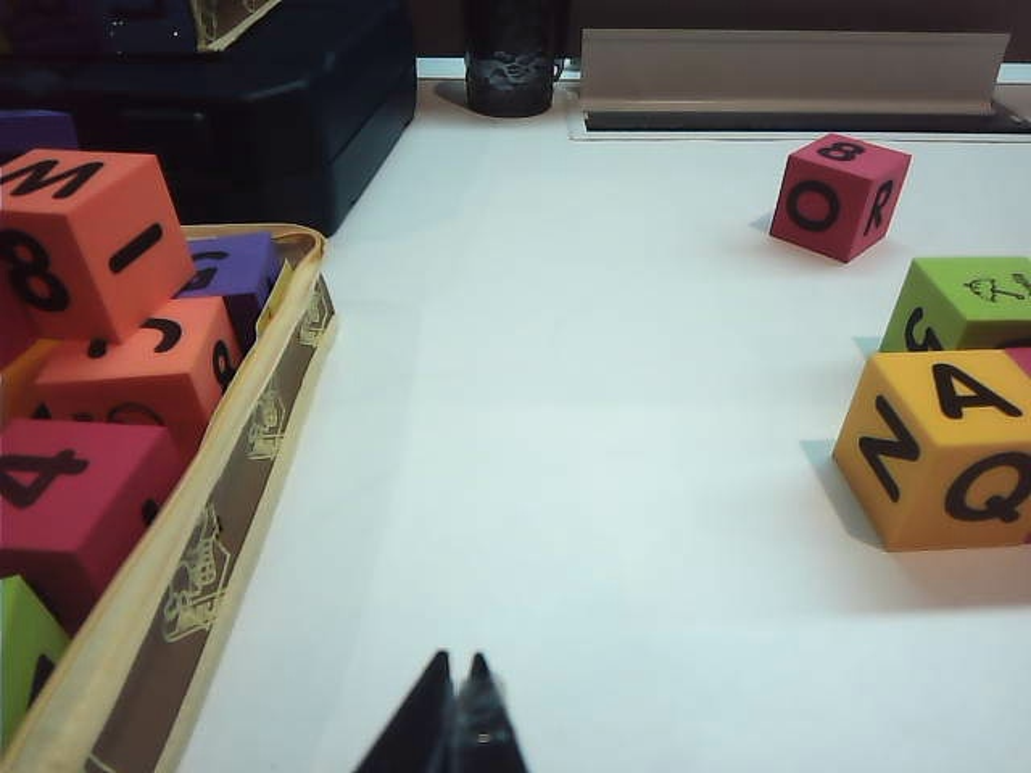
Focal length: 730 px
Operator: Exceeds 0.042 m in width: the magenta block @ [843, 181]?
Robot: Yep.
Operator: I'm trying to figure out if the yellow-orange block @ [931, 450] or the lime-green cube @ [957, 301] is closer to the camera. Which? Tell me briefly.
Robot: The yellow-orange block is in front.
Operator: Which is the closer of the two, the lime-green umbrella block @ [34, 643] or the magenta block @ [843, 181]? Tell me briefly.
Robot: That's the lime-green umbrella block.
